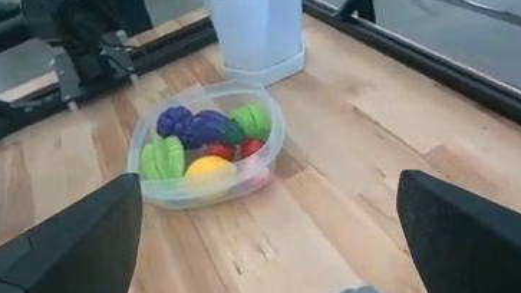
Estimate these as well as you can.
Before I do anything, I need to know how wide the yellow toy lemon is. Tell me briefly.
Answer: Something like 5.1 cm.
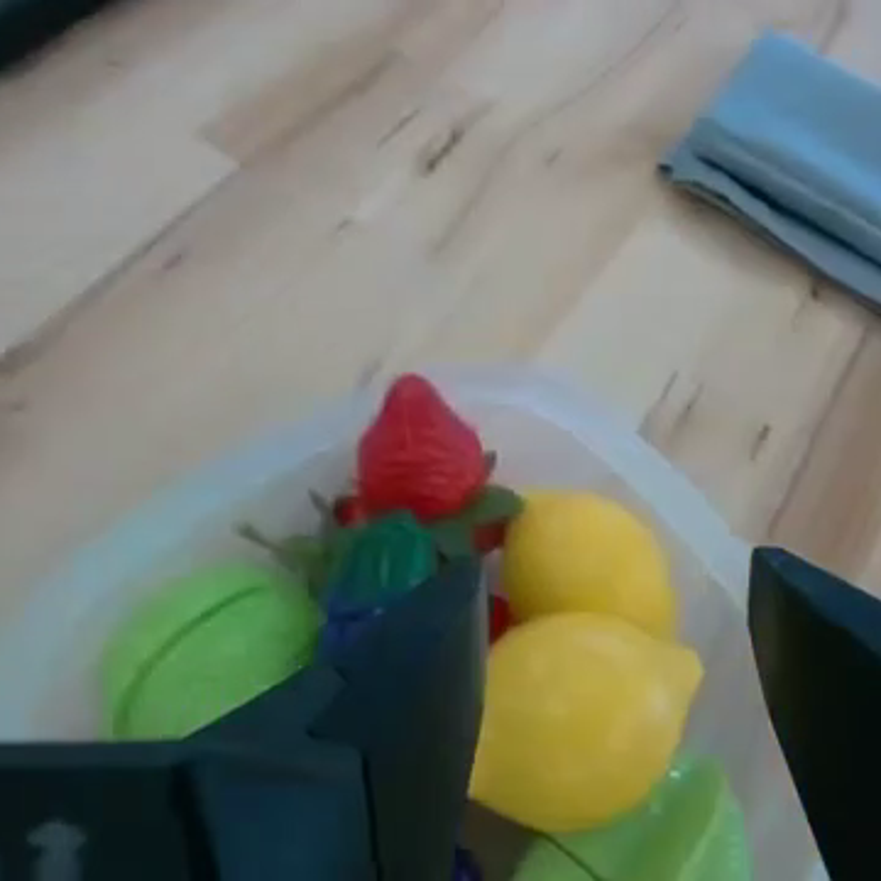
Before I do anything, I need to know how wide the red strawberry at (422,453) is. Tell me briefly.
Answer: Something like 3.2 cm.
